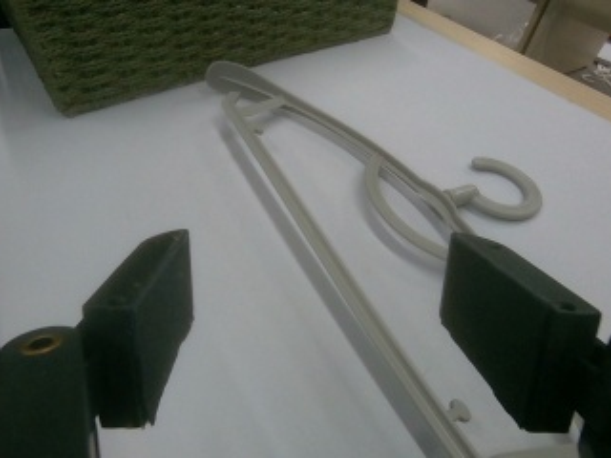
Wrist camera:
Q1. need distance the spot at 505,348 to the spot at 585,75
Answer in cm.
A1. Roughly 233.7 cm.

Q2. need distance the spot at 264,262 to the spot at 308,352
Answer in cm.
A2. Roughly 6.2 cm.

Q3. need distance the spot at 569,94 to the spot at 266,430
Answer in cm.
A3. Roughly 47.1 cm.

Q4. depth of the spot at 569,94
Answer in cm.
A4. I'd say 46.1 cm.

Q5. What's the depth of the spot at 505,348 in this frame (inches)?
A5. That's 3.2 in.

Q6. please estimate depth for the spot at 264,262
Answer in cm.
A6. 25.1 cm.

